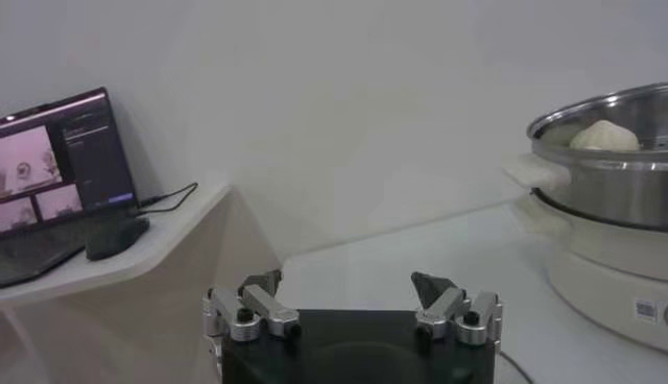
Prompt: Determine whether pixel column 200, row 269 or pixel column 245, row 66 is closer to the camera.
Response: pixel column 245, row 66

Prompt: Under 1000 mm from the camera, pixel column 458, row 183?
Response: yep

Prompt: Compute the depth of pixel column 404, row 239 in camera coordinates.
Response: about 711 mm

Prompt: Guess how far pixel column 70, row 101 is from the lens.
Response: about 676 mm

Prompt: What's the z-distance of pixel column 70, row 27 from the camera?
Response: about 652 mm

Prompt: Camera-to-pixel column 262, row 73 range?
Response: about 667 mm

